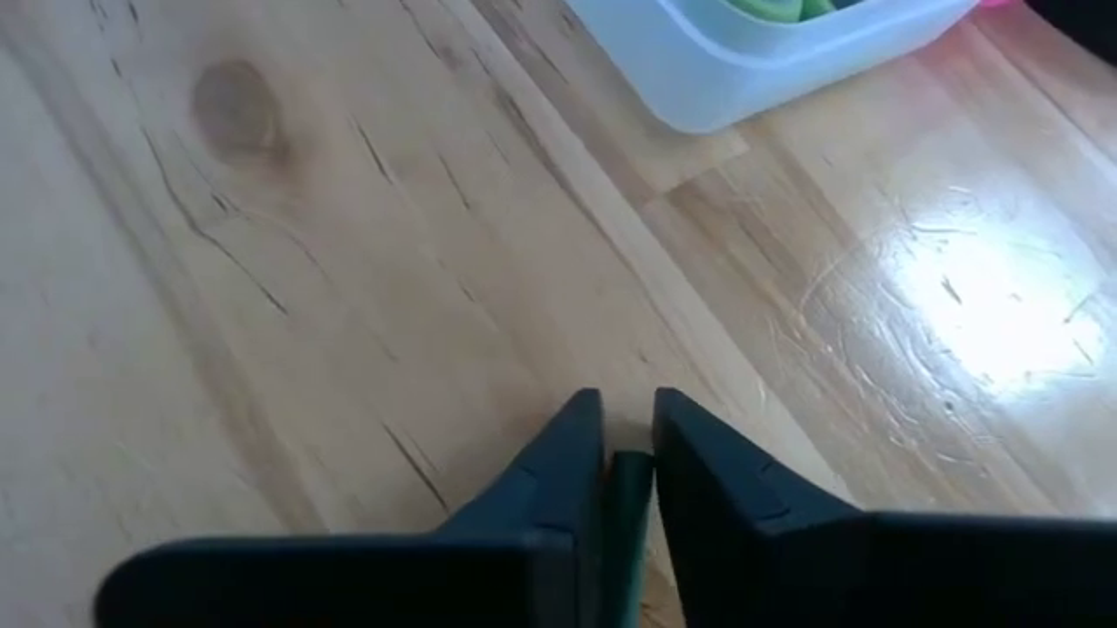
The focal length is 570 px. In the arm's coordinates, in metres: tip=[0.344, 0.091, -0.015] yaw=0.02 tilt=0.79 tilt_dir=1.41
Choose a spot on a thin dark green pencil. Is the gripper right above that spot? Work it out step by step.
Thin dark green pencil: pixel (627, 498)
Spot straight below the gripper: (617, 417)
Error right in the picture: about 0.000 m
Error up in the picture: about -0.017 m
Picture right, in the arm's axes = (cos(yaw), sin(yaw)) = (cos(0.02), sin(0.02)) = (1.000, 0.020)
Picture up, in the arm's axes = (-sin(yaw), cos(yaw)) = (-0.020, 1.000)
Move = error right * picture right + error up * picture up = 0.000 * (1.000, 0.020) + (-0.017) * (-0.020, 1.000) = (0.000, -0.017) m
New position = tip + move = (0.344, 0.091) + (0.000, -0.017) = (0.344, 0.074) m
Distance to move = sqrt(0.000^2 + (-0.017)^2) = 0.017 m
Lined up (within 0.02 m)? 0.017 < 0.02, so yes
